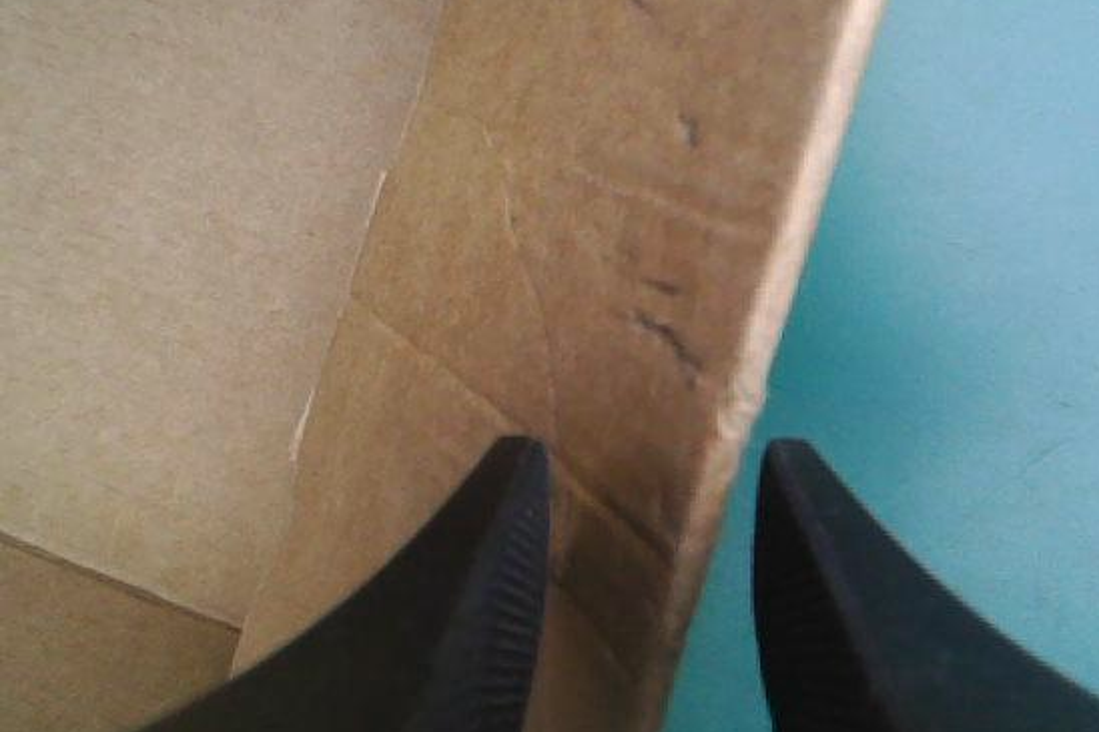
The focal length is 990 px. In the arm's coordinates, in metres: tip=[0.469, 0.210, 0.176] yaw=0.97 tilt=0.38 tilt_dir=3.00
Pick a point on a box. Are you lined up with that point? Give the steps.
Box: pixel (353, 23)
Going straight down, the gripper lands at: (650, 508)
Offset right in the picture ~ -0.083 m
Offset up in the picture ~ 0.078 m
Picture right, in the arm's axes = (cos(yaw), sin(yaw)) = (cos(0.97), sin(0.97)) = (0.565, 0.825)
Picture up, in the arm's axes = (-sin(yaw), cos(yaw)) = (-0.825, 0.565)
Move = offset right * picture right + offset up * picture up = -0.083 * (0.565, 0.825) + 0.078 * (-0.825, 0.565) = (-0.111, -0.024) m
Target = tip + move = (0.469, 0.210) + (-0.111, -0.024) = (0.358, 0.186) m
Distance to move = sqrt((-0.111)**2 + (-0.024)**2) = 0.114 m
Lined up (within 0.02 m)? 0.114 >= 0.02, so no
